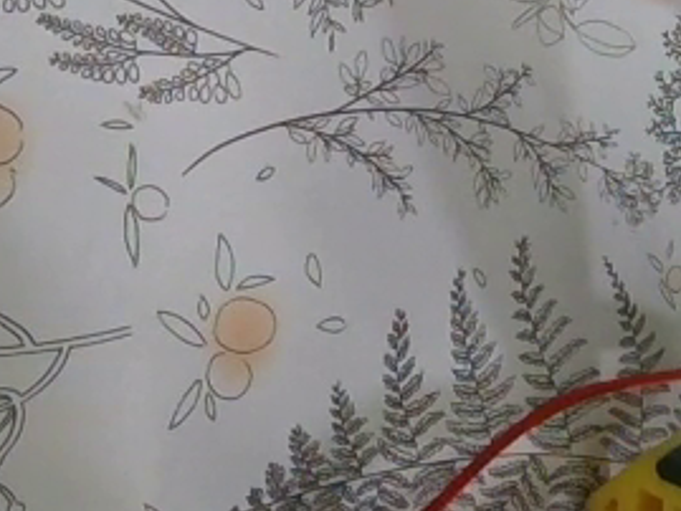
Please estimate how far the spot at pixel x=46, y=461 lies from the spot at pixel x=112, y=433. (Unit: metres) Looks like 0.012 m.
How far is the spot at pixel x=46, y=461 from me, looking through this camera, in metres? Looks like 0.178 m.
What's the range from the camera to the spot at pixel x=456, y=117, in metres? Estimated at 0.218 m.
